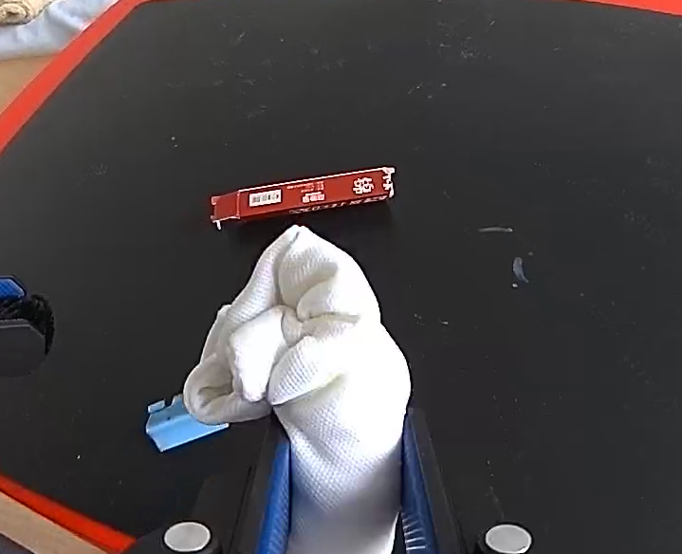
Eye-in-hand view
### Need depth of point (318,78) from the camera. [centimeters]
37.6cm.

### Does the crumpled white paper towel at pixel (317,353) sit beyond the 6cm mark from the camera? Write 1 for yes and 0 for no.
1

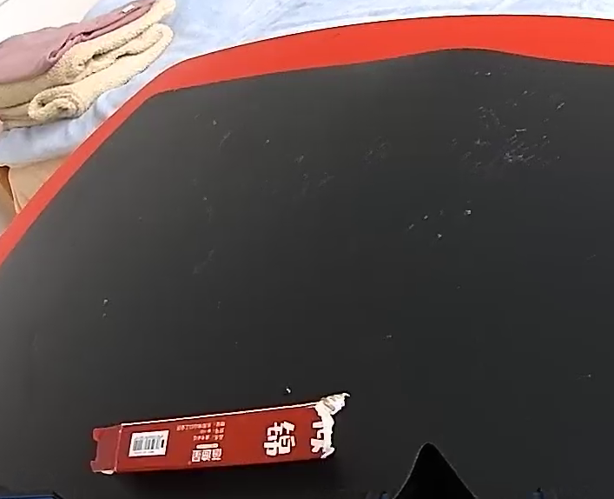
### Need depth of point (583,137) from the camera. [centimeters]
21.4cm.

### Does point (328,285) sit beyond the 9cm mark from the camera? Write 1 for yes and 0 for no.
1

